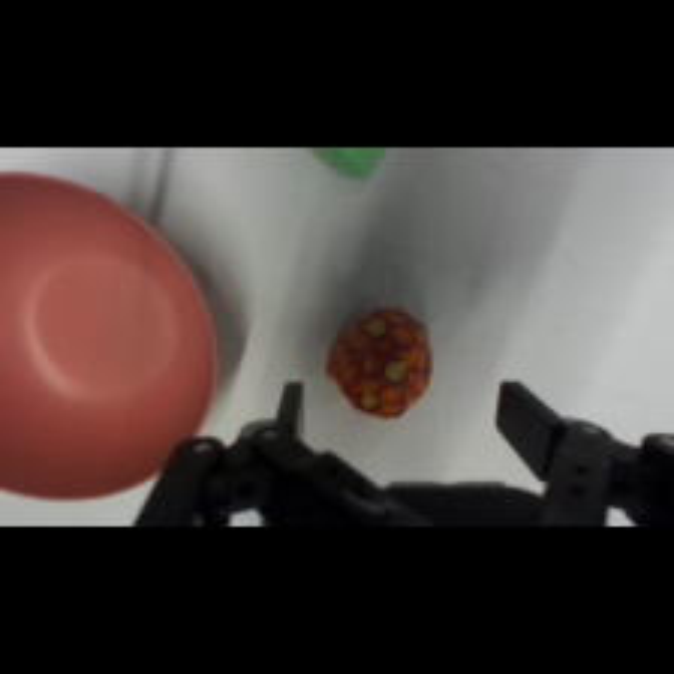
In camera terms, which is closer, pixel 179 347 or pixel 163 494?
pixel 163 494

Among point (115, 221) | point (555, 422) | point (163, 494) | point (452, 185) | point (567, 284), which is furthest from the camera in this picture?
point (567, 284)

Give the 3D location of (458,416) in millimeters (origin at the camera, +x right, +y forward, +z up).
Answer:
(91, 275, -57)

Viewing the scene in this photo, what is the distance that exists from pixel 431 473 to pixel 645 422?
17.3cm

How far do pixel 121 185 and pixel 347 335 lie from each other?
0.17 metres

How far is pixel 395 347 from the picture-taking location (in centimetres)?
20.5

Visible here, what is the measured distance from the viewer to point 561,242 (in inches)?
9.78

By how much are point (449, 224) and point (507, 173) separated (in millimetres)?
48

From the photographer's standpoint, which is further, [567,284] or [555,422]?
[567,284]

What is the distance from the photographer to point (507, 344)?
0.26 meters

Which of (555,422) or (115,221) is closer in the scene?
(555,422)

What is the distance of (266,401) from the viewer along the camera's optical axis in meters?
0.26

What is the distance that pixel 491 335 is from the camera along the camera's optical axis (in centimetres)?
26.1

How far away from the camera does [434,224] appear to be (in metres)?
0.24

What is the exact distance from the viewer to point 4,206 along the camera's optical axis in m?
0.18

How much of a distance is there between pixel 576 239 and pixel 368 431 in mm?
198

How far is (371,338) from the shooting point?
20.9cm

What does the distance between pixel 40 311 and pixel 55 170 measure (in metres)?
0.09

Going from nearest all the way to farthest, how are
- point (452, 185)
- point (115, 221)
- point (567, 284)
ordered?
point (115, 221)
point (452, 185)
point (567, 284)

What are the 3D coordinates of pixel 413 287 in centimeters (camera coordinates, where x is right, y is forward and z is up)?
(5.2, 24.9, 3.7)

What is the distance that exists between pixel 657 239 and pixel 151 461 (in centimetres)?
36.2

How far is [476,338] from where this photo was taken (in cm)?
26.1

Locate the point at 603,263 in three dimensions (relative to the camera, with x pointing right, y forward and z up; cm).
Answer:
(18.5, 25.4, 5.5)
